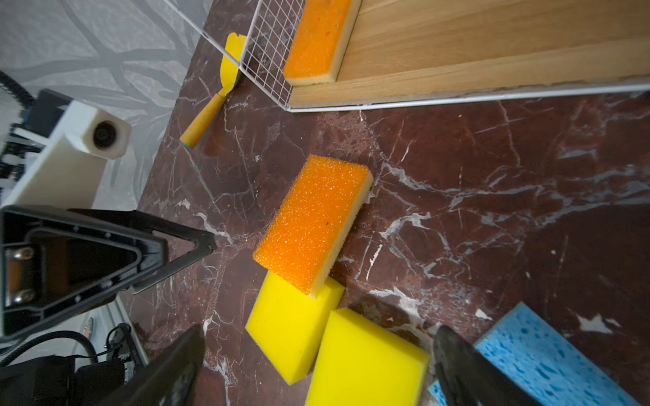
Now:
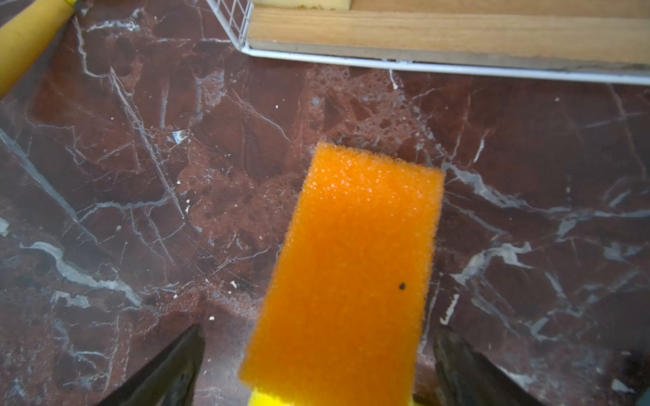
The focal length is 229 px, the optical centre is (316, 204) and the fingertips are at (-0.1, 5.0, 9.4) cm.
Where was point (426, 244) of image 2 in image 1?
[346, 204]
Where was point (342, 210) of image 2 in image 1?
[310, 187]
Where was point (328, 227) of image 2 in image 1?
[302, 196]
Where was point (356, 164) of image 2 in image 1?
[323, 164]
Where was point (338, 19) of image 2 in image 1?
[330, 87]
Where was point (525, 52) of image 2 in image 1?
[427, 90]
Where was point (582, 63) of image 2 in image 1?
[465, 92]
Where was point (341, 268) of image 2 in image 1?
[302, 215]
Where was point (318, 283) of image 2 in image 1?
[291, 221]
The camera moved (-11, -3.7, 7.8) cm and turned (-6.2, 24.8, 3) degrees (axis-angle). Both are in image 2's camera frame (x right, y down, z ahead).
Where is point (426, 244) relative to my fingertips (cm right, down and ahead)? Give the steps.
Match in image 1: (346, 204)
Lens distortion: small
Without the rotation = (346, 204) rotated by (6.2, -24.8, -3) degrees = (244, 179)
Disparity in x = 244 - 426 = -182 px
Pixels from centre = 244 - 316 = -72 px
Depth = (focal length * move right - pixels from centre * move ahead) / disparity = (229 * (-11) - (-72) * 7.8) / (-182) = (-2519 - (-561.6)) / (-182) = -1957.4 / (-182) = 10.8 cm
Right of the camera = (x - centre x) * depth / focal length = (426 - 316) * 10.8 / 229 = 5.2 cm
Down from the camera = (y - centre y) * depth / focal length = (244 - 204) * 10.8 / 229 = 1.9 cm
Offset = (right, down, depth) - fingertips = (5.2, 1.9, 10.8) - (-0.1, 5.0, 9.4) = (5.3, -3.1, 1.4) cm
Is that point where the fingertips would close? no
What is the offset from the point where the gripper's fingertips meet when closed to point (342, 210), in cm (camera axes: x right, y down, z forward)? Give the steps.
Match in image 1: (310, 187)
Lens distortion: small
Without the rotation = (310, 187) rotated by (6.2, -24.8, -3) degrees = (200, 161)
Disparity in x = 200 - 342 = -142 px
Pixels from centre = 200 - 316 = -116 px
Depth = (focal length * move right - pixels from centre * move ahead) / disparity = (229 * (-11) - (-116) * 7.8) / (-142) = (-2519 - (-904.8)) / (-142) = -1614.2 / (-142) = 11.4 cm
Right of the camera = (x - centre x) * depth / focal length = (342 - 316) * 11.4 / 229 = 1.3 cm
Down from the camera = (y - centre y) * depth / focal length = (210 - 204) * 11.4 / 229 = 0.3 cm
Offset = (right, down, depth) - fingertips = (1.3, 0.3, 11.4) - (-0.1, 5.0, 9.4) = (1.4, -4.7, 2.0) cm
Is that point where the fingertips would close? no
